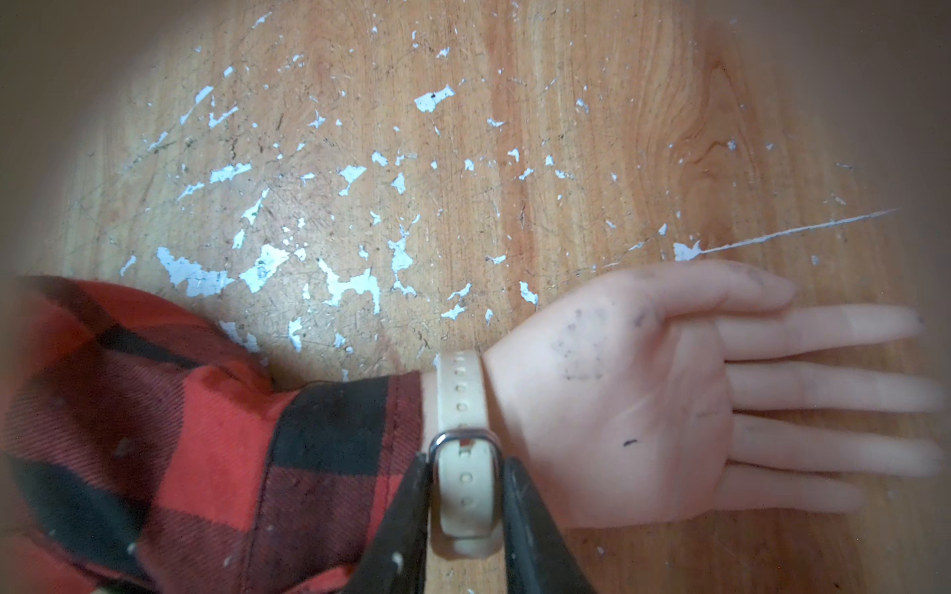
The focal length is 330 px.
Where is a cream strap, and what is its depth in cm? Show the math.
Pixel: (463, 448)
Endpoints: (430, 455), (501, 454)
Span in the image = sqrt((501 - 430)^2 + (455 - 454)^2) = 71 px
Real span ≈ 1.8 cm
Distance = focal length * real span / span in the image = 330 * 1.8 / 71 = 8.4 cm
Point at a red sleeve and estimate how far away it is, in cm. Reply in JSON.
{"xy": [189, 481], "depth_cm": 8.9}
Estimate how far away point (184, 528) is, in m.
0.086
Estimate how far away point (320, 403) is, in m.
0.103
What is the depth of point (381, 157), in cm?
16.4
